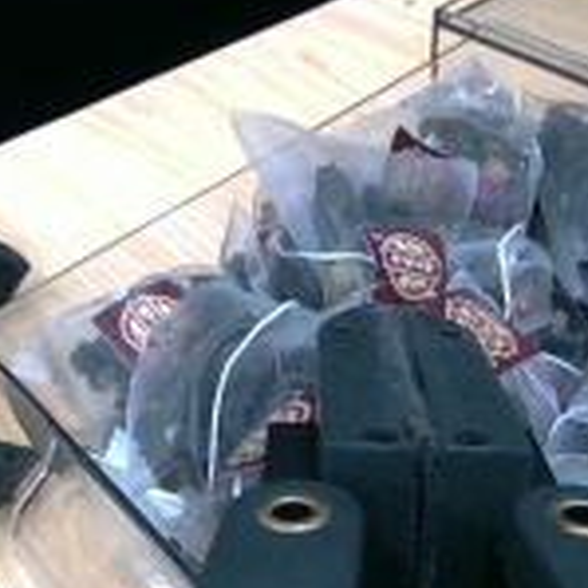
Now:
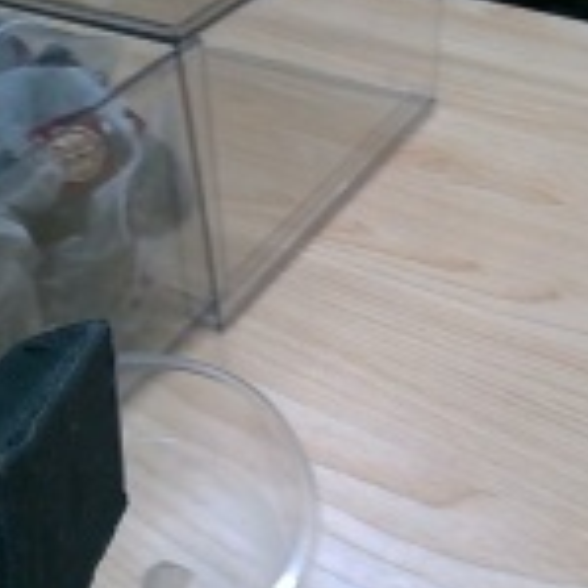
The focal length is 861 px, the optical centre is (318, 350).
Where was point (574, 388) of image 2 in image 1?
out of view
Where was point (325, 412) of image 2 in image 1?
out of view
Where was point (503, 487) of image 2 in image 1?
out of view
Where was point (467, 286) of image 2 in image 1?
out of view
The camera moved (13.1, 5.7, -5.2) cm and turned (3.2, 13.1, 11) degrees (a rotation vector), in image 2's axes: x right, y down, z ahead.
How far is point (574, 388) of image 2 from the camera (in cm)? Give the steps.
Same point in image 1: out of view, so can't triangulate
Estimated depth ≈ 28.3 cm
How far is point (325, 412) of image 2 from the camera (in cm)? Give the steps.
Same point in image 1: out of view, so can't triangulate
Estimated depth ≈ 27.8 cm
